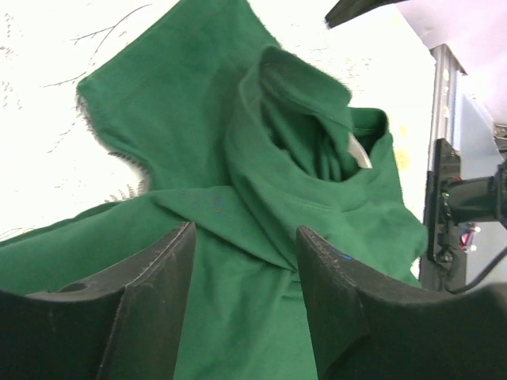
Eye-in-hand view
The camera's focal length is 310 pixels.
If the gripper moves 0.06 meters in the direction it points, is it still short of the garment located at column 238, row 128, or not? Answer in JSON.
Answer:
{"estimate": true}
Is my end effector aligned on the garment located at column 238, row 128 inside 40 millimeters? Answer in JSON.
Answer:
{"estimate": true}
